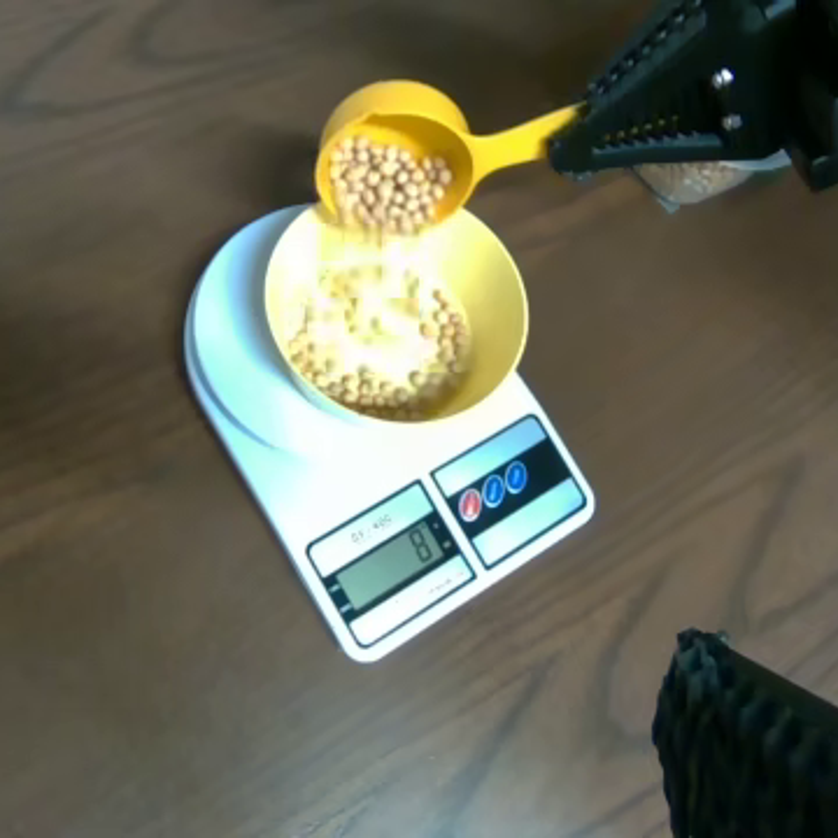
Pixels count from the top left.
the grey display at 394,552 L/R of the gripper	right
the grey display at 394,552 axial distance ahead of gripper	22.8cm
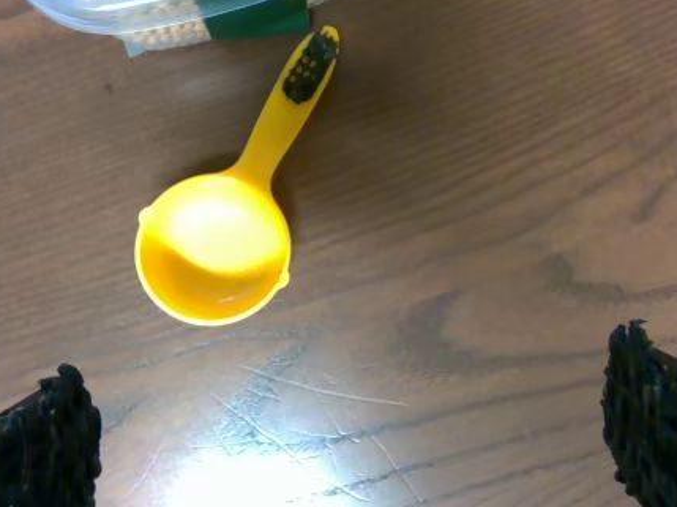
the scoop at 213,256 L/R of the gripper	left
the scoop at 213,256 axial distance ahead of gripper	12.9cm
